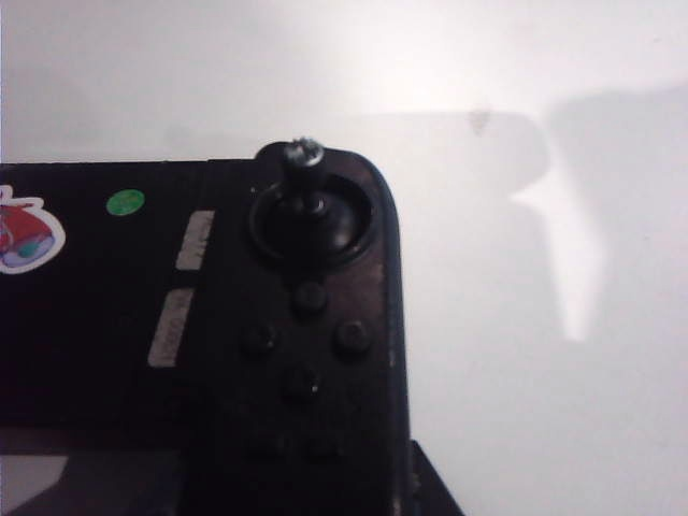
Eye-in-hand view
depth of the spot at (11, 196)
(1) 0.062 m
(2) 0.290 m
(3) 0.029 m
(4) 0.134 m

4

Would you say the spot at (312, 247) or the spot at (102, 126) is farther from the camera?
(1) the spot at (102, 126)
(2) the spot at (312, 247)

1

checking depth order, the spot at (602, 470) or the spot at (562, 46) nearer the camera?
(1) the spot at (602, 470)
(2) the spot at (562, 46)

1

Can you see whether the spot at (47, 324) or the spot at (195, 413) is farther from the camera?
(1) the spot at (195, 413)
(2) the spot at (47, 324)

2

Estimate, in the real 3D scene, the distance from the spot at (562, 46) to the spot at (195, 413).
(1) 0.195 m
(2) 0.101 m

1

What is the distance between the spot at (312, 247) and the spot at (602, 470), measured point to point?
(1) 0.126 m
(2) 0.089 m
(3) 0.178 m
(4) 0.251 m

2

